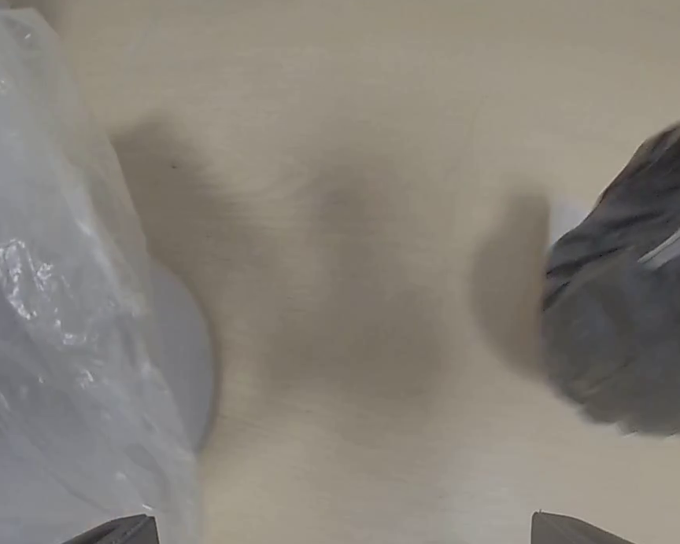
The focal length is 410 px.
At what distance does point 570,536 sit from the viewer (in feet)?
0.227

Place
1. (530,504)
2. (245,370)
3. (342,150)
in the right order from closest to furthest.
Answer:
(530,504)
(245,370)
(342,150)

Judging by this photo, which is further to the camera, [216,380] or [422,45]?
[422,45]

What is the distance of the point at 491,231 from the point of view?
258 mm

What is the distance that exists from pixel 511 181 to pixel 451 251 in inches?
2.66

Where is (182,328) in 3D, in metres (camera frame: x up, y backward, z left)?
(-0.036, -0.261, 0.106)

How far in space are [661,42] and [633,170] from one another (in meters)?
0.303

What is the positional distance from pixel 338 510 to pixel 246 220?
0.202 metres

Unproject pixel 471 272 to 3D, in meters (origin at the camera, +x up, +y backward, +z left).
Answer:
(0.001, -0.252, -0.082)

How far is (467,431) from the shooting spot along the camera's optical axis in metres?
0.222

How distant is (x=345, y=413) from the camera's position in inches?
9.30

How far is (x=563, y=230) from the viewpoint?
25.1 cm

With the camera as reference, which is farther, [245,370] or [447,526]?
[245,370]

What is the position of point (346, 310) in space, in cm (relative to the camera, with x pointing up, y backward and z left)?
(-2.4, -25.6, -0.4)

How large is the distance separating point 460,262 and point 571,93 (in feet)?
0.569

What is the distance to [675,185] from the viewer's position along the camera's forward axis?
108 millimetres

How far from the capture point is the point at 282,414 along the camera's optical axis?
9.51 inches

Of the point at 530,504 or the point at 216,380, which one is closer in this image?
the point at 530,504

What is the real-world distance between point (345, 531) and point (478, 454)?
0.092 metres

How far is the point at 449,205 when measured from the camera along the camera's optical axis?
0.878 ft

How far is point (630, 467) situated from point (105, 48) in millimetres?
593

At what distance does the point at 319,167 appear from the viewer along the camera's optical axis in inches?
11.47

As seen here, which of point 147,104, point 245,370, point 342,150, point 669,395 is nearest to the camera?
point 669,395
